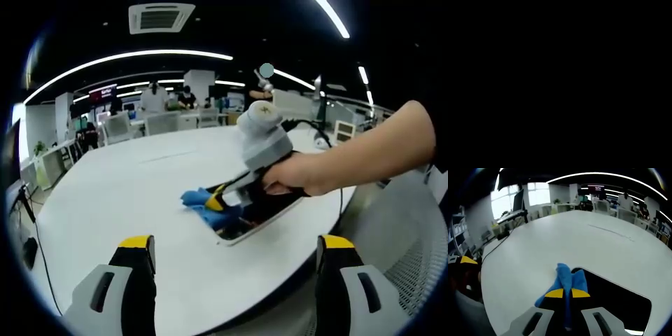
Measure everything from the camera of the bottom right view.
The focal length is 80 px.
The cloth seen at x=566, y=274 closer than 50 mm to the lens? -> nope
What is the depth separation between the spot at x=574, y=258 and the spot at x=598, y=217, the farther of the two (mm)? -> 418 mm
I'd like to know the distance between the spot at x=602, y=238 and the table seen at x=552, y=238. Answer in mm. -> 206 mm
Tell me the distance from the viewpoint to the table seen at x=552, y=238. Answer in mm. -> 296 mm
